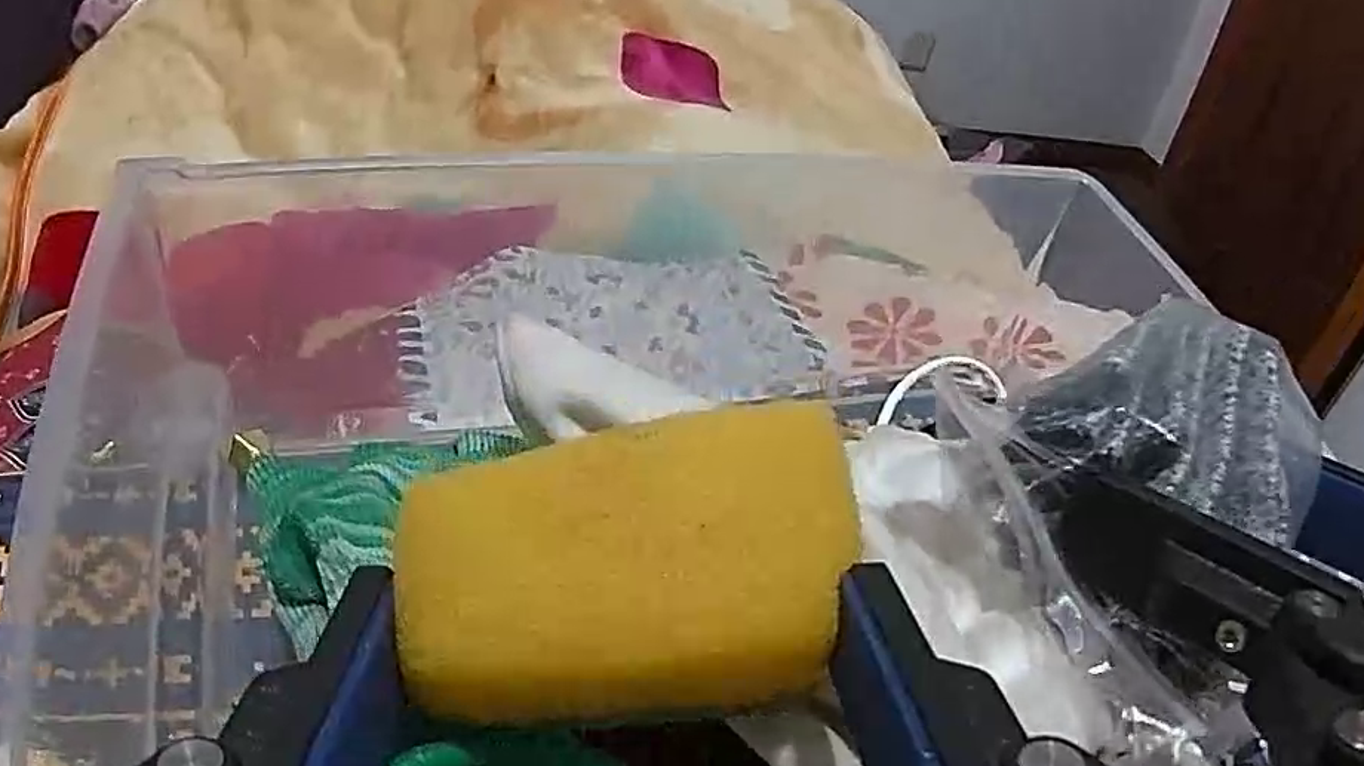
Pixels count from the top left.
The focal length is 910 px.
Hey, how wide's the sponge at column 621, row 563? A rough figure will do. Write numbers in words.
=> Thirty-eight millimetres.
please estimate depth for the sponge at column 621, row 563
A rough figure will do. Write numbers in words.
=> One hundred nine millimetres.
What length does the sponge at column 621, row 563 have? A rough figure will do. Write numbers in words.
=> Fifty-nine millimetres.
